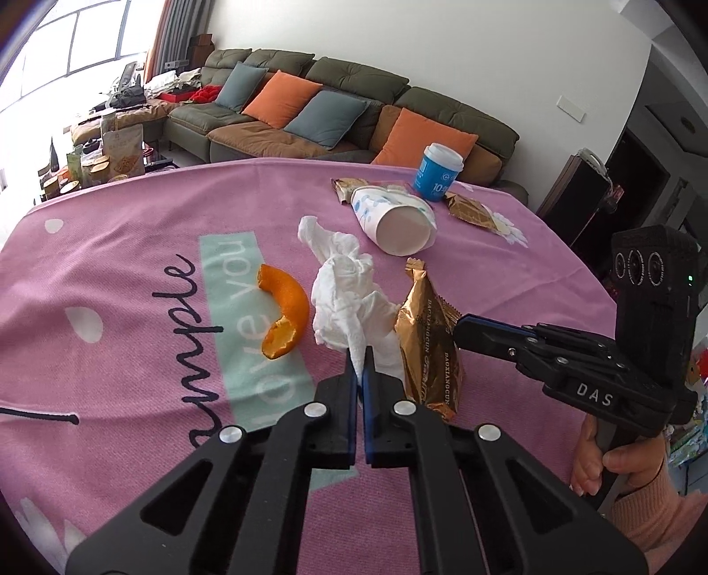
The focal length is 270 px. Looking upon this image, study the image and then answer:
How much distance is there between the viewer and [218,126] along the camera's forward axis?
120.0 centimetres

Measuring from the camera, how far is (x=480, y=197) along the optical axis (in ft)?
1.414

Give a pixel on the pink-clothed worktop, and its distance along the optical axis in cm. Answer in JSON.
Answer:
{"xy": [133, 248], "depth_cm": 15.1}

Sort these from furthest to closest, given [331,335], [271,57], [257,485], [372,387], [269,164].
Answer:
[271,57]
[269,164]
[331,335]
[372,387]
[257,485]

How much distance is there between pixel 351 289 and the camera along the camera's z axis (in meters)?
0.132

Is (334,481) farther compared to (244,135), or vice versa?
(244,135)

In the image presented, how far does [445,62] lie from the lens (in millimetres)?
1075

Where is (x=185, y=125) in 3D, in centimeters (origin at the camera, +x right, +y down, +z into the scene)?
(-110.6, -101.7, 125.9)

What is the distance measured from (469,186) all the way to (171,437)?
52.8 cm

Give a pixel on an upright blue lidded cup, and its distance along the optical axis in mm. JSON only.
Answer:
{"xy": [436, 173], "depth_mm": 315}

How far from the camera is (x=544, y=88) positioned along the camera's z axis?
882 millimetres

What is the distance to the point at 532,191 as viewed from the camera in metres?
1.237

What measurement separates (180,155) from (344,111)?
1.187 metres

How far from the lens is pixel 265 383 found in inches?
5.01

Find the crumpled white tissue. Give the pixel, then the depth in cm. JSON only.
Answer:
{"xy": [350, 288], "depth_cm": 13.2}

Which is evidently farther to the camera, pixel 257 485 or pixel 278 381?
pixel 278 381

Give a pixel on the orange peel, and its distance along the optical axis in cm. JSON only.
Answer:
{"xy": [283, 319], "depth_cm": 13.7}

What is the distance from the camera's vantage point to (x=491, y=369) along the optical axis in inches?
6.85

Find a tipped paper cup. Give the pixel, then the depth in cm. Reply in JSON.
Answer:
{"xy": [394, 217], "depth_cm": 20.3}

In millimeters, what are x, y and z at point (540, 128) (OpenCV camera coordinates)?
(967, -829, 1023)

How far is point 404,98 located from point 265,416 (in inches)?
59.56

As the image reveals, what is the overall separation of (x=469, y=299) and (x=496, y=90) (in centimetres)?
147.2
